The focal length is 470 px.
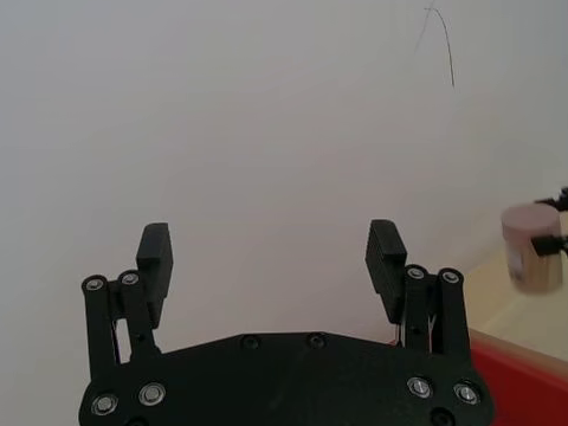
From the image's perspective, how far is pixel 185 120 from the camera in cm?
42.1

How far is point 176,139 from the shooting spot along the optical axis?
0.420 metres

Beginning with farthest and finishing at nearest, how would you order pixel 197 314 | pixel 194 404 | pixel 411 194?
pixel 411 194 → pixel 197 314 → pixel 194 404

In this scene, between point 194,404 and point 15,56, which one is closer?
point 194,404

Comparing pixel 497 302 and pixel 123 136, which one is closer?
pixel 123 136

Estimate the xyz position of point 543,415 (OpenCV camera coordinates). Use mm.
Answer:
(233, 182, 436)

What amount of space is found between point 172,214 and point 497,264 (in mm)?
480

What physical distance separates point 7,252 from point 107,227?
79 mm

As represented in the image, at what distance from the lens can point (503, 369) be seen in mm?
464

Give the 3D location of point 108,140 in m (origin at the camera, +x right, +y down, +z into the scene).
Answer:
(-0.150, -0.062, 0.387)

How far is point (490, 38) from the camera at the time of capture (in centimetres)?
64.1

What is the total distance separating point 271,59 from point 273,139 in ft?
0.260

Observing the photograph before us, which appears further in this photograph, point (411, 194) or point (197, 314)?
point (411, 194)

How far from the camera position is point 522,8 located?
67.1 centimetres

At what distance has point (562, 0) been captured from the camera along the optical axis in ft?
2.369

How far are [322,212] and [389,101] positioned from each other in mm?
157

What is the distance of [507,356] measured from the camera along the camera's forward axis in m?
0.471

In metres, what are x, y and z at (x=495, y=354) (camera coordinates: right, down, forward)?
(0.210, 0.140, 0.479)

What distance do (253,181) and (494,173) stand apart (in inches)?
15.53

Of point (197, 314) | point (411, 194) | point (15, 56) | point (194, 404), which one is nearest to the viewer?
point (194, 404)

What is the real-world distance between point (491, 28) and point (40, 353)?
664 mm

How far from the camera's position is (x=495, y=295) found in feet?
2.155

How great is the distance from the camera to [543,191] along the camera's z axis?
75.1cm
